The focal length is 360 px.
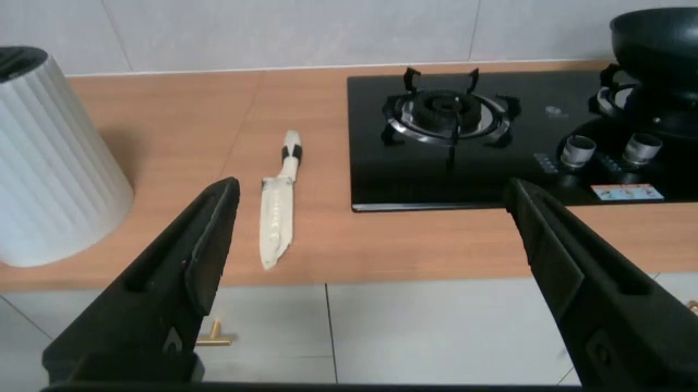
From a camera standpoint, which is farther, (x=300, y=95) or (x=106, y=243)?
(x=300, y=95)

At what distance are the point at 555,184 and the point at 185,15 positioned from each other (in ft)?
2.619

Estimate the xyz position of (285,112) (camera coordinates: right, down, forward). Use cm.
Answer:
(-12.0, -15.7, 68.6)

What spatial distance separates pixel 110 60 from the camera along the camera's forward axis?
2.757 ft

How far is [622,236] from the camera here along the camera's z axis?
43.2cm

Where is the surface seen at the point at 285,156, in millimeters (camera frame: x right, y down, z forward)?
(-96, -58, 550)

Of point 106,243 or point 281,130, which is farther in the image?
point 281,130

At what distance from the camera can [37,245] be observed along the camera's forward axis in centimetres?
39.1

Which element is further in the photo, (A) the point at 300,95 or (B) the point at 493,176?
(A) the point at 300,95

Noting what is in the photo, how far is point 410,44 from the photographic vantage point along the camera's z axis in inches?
33.25

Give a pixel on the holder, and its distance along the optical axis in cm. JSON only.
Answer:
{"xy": [49, 163], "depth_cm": 36.0}

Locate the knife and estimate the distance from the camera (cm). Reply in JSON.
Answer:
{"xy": [279, 207], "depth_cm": 46.9}

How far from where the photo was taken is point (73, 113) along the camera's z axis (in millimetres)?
381

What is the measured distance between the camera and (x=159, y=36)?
80.6cm

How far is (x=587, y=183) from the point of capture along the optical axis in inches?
20.04

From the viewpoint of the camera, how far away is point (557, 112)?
660mm

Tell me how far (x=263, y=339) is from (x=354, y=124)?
1.259 feet

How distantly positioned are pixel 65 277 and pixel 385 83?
632 mm

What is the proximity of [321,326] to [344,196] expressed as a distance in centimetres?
19.0
